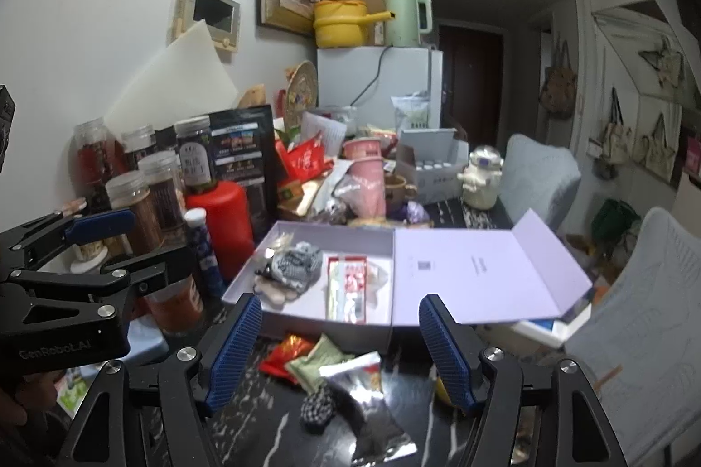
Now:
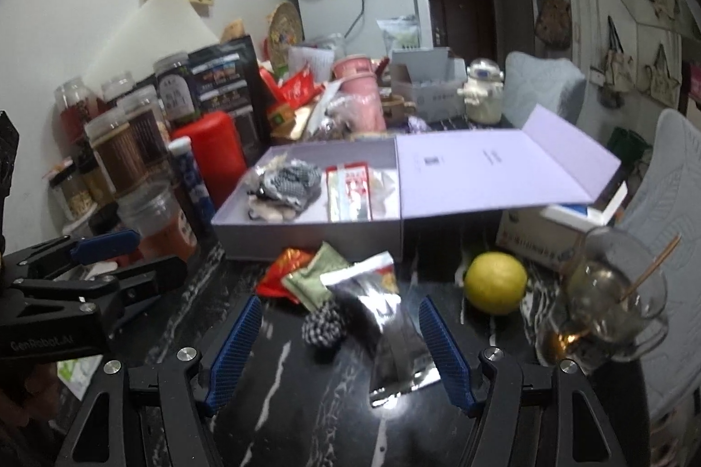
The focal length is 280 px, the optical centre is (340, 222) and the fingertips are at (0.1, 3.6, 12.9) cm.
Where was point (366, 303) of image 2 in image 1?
[355, 396]
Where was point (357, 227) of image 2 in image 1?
[352, 327]
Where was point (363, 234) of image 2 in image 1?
[357, 332]
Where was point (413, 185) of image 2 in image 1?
[405, 290]
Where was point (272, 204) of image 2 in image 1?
[276, 285]
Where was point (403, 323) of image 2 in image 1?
[383, 415]
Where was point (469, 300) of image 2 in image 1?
[438, 395]
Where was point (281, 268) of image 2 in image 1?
[284, 353]
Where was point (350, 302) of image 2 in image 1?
[341, 392]
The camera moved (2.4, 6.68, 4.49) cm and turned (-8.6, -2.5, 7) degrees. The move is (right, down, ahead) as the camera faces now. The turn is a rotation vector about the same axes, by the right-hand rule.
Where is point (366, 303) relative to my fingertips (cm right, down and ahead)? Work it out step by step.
Match in image 1: (355, 396)
Lens distortion: too large to triangulate
Depth ≈ 20.3 cm
Right of the camera ≈ 2.0 cm
Down from the camera ≈ 6.1 cm
From the fingertips = (right, down, depth) − fingertips = (2.0, 6.1, 20.3) − (0.1, 3.6, 12.9) = (1.9, 2.5, 7.4) cm
Between the fingers? no
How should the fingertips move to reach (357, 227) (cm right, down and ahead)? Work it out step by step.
Match in image 1: (352, 327)
Lens distortion: too large to triangulate
Depth ≈ 28.1 cm
Right of the camera = (x − centre x) × depth ÷ focal length = (357 − 340) × 28.1 ÷ 280 = 1.7 cm
Down from the camera = (y − centre y) × depth ÷ focal length = (227 − 222) × 28.1 ÷ 280 = 0.5 cm
From the fingertips = (right, down, depth) − fingertips = (1.7, 0.5, 28.1) − (0.1, 3.6, 12.9) = (1.6, -3.1, 15.2) cm
Between the fingers? no
